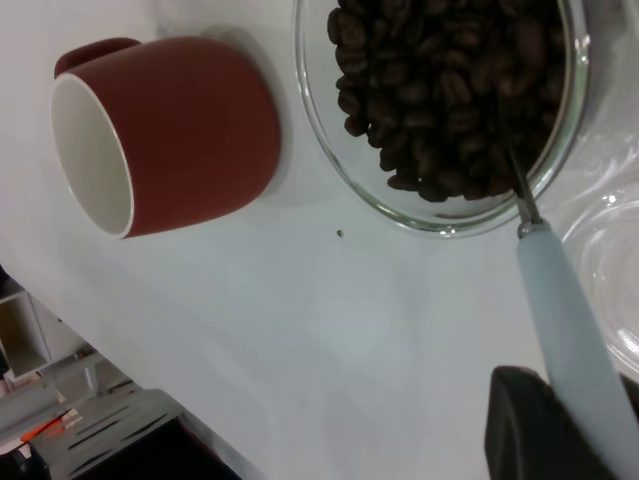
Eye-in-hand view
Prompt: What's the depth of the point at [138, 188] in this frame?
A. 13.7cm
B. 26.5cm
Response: B

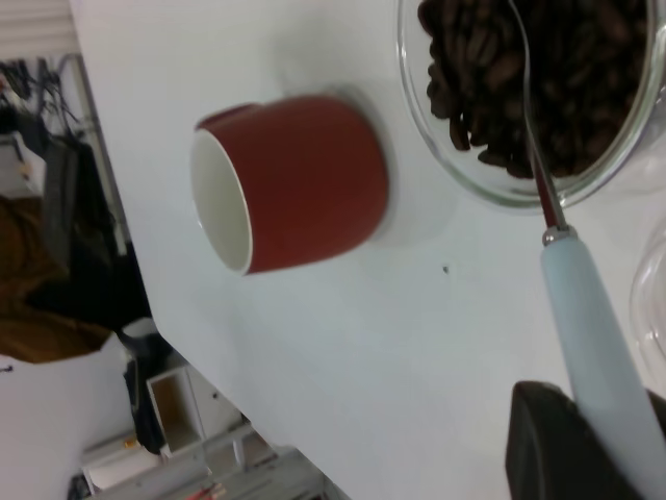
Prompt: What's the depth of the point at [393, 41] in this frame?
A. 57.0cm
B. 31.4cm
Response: B

